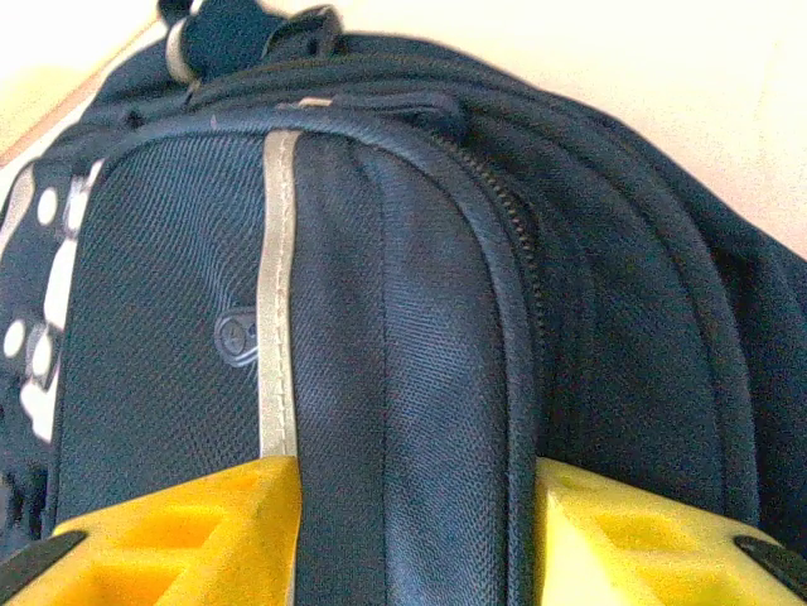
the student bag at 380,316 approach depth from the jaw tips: 1.4 cm
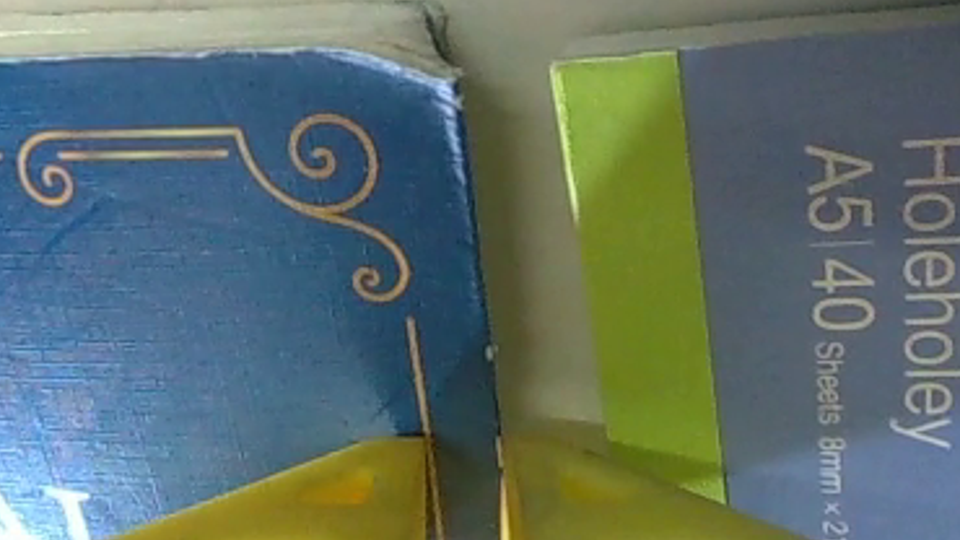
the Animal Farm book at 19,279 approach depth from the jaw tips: 0.6 cm
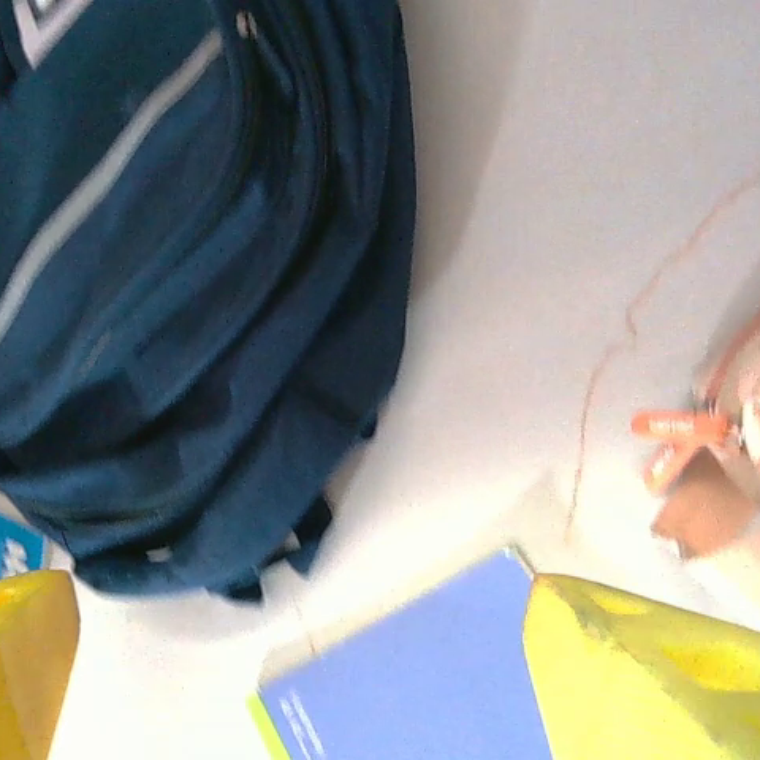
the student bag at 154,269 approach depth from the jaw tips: 17.4 cm
